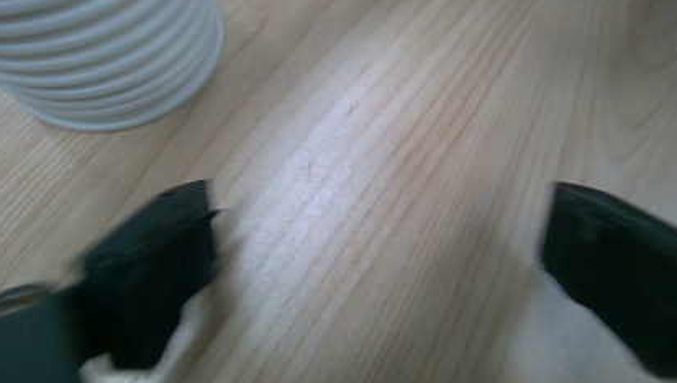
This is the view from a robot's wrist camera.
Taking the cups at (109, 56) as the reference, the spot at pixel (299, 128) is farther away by 2.8 centimeters.
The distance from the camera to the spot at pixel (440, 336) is 9.7 centimeters.
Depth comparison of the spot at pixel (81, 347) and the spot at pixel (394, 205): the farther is the spot at pixel (394, 205).
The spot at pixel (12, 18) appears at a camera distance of 7.9 centimeters.
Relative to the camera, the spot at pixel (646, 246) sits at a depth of 6.3 centimeters.
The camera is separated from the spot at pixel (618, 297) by 7.0 centimeters.
